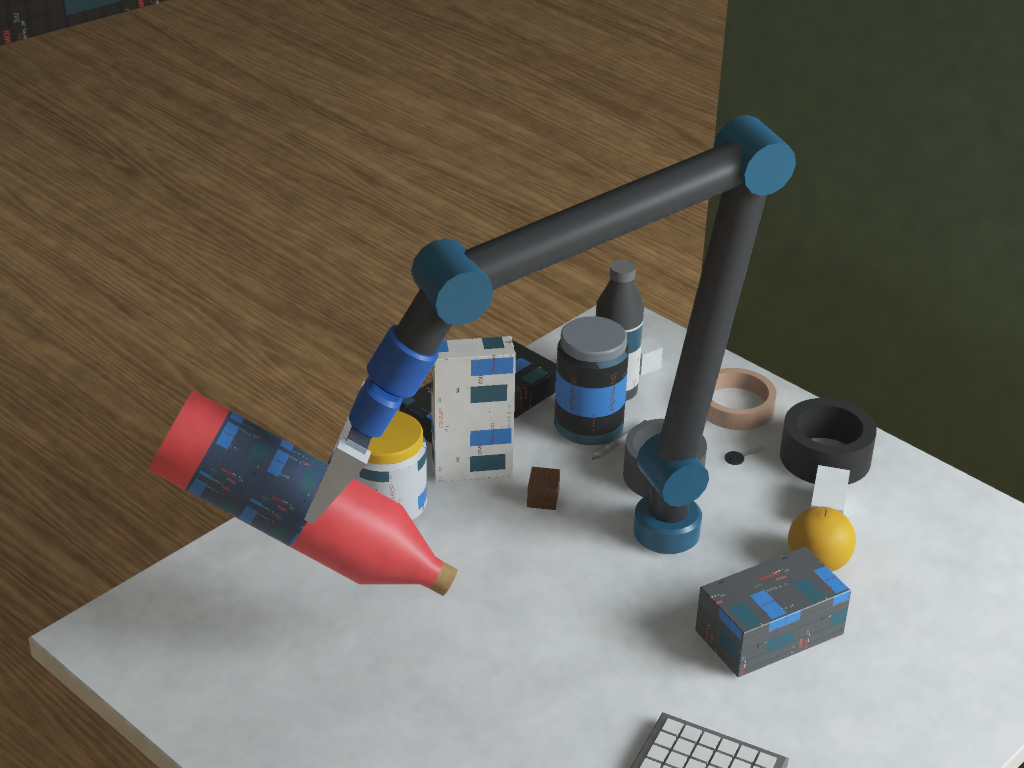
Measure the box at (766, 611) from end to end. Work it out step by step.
Real size ~ 15.3 cm
Edge pixels: (703, 638), (841, 581)
Size in the image = sqrt((841 - 703)**2 + (638 - 581)**2) = 149 px
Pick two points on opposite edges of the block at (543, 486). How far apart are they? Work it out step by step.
Real size ~ 4.6 cm
Edge pixels: (541, 508), (545, 468)
Size in the image = sqrt((545 - 541)**2 + (508 - 468)**2) = 40 px
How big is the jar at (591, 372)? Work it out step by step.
Real size ~ 15.0 cm
Edge pixels: (588, 444), (594, 316)
Size in the image = sqrt((594 - 588)**2 + (444 - 316)**2) = 128 px
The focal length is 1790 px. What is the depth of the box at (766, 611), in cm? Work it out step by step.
Depth = focal length * real size / size in the image = 1790 * 15.3 / 149 = 183.8 cm
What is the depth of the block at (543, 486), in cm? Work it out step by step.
Depth = focal length * real size / size in the image = 1790 * 4.6 / 40 = 205.8 cm
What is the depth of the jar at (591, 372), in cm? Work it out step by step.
Depth = focal length * real size / size in the image = 1790 * 15.0 / 128 = 209.8 cm
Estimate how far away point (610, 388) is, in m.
2.055
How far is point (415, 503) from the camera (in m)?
1.970
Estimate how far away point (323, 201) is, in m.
4.010
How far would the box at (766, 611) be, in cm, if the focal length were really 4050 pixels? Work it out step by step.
Depth = focal length * real size / size in the image = 4050 * 15.3 / 149 = 415.9 cm
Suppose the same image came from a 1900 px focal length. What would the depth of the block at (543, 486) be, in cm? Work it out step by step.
Depth = focal length * real size / size in the image = 1900 * 4.6 / 40 = 218.5 cm
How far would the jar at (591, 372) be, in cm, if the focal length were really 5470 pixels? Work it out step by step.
Depth = focal length * real size / size in the image = 5470 * 15.0 / 128 = 641.0 cm
